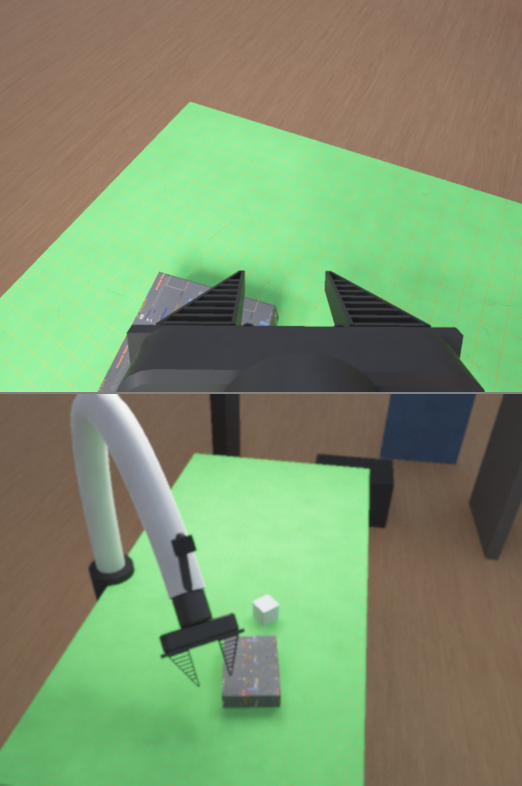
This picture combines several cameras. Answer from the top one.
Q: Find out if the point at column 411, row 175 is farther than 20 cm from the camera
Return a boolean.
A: True
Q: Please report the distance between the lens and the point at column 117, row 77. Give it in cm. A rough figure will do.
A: 206 cm.
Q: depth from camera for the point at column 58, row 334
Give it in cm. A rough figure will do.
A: 25 cm.
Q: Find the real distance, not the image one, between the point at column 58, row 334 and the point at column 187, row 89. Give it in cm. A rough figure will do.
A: 181 cm.
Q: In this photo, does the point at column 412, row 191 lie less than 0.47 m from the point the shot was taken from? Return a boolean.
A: True
